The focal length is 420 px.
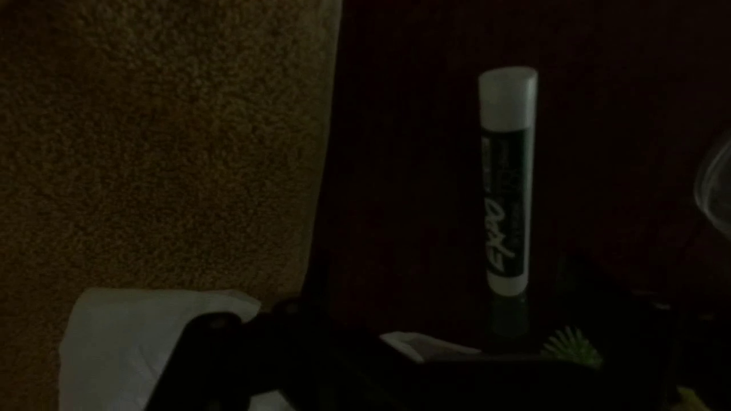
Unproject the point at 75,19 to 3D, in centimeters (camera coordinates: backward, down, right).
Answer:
(-12.1, -5.5, -8.5)

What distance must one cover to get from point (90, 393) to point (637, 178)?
23.3 cm

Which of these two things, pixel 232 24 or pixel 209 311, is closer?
pixel 232 24

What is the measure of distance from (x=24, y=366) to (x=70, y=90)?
0.141m

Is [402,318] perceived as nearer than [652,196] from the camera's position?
No

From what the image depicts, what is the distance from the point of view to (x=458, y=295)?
194mm

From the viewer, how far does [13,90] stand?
0.437 ft

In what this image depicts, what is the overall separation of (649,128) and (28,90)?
21.4cm

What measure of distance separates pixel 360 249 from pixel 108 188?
0.098m

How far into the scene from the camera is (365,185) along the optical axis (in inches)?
6.44

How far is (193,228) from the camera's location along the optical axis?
0.524 feet

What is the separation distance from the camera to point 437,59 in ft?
0.463

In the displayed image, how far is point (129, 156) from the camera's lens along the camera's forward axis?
145 mm

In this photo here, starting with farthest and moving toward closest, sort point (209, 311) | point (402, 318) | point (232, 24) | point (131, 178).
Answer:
point (402, 318) > point (209, 311) > point (131, 178) > point (232, 24)

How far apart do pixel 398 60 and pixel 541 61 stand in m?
0.049

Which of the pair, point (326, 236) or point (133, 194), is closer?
point (133, 194)

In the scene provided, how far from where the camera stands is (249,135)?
142 millimetres

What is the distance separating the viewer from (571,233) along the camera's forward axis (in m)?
0.180

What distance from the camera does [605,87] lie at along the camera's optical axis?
0.148 m

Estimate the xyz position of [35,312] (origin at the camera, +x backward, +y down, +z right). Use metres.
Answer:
(-0.178, 0.044, -0.141)

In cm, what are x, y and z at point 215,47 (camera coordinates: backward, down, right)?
(-12.7, -4.9, -4.6)

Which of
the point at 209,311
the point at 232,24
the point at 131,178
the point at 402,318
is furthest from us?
the point at 402,318

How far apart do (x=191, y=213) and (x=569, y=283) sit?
0.141m
